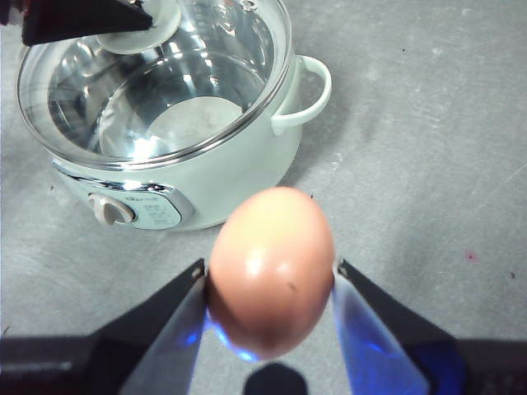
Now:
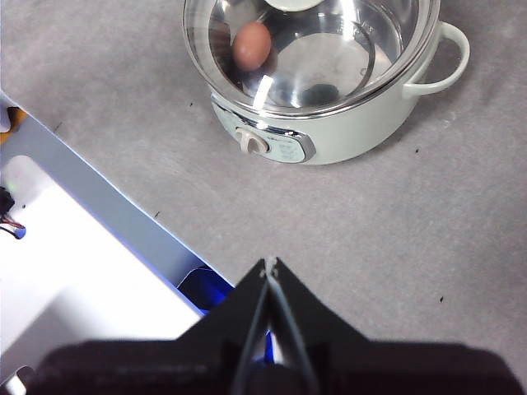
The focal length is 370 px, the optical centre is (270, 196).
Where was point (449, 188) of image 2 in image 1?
[352, 230]
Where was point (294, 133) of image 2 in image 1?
[159, 188]
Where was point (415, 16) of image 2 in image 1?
[272, 54]
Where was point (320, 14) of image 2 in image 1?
[186, 76]
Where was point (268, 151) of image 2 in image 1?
[134, 219]
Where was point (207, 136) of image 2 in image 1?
[73, 220]
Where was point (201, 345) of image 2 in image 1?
on the gripper
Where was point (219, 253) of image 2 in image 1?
hidden
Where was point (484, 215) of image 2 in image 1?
[395, 251]
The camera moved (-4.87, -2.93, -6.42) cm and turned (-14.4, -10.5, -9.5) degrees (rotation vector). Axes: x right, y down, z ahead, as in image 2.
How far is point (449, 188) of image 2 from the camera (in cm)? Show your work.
Same point in image 1: (352, 230)
Lens distortion: small
With the camera's turn undone = (352, 230) rotated by (14.4, 10.5, 9.5) degrees = (428, 156)
Disparity in y = 156 - 188 = -32 px
Pixels from centre = 156 - 196 = -40 px
Depth = (focal length * move down - pixels from centre * move ahead) / disparity = (370 * (-2.93) - (-40) * (-6.42)) / (-32) = (-1084.1 - 256.8) / (-32) = -1340.9 / (-32) = 41.9 cm
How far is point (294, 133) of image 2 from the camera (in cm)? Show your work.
Same point in image 1: (159, 188)
Lens distortion: small
With the camera's turn undone = (159, 188) rotated by (14.4, 10.5, 9.5) degrees = (237, 82)
Disparity in x = 237 - 294 = -57 px
Pixels from centre = 237 - 270 = -33 px
Depth = (focal length * move right - pixels from centre * move ahead) / disparity = (370 * (-4.87) - (-33) * (-6.42)) / (-57) = (-1801.9 - 211.86) / (-57) = -2013.76 / (-57) = 35.3 cm
